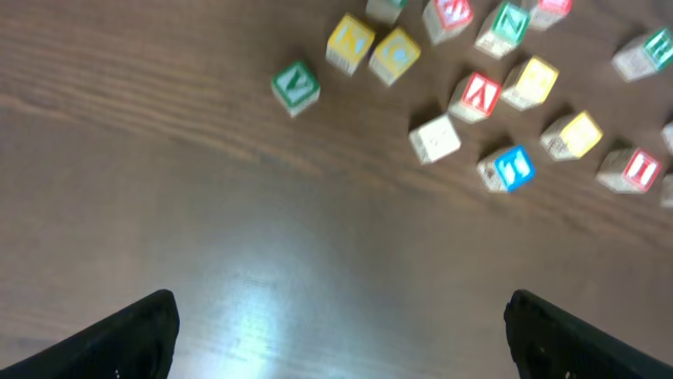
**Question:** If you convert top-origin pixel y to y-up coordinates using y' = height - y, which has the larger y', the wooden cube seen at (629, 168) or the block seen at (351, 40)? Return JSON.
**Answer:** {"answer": "the block"}

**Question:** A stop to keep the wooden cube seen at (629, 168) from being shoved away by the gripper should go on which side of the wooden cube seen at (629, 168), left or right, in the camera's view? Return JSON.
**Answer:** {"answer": "right"}

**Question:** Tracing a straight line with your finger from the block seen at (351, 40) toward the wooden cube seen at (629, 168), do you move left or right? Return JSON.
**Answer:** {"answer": "right"}

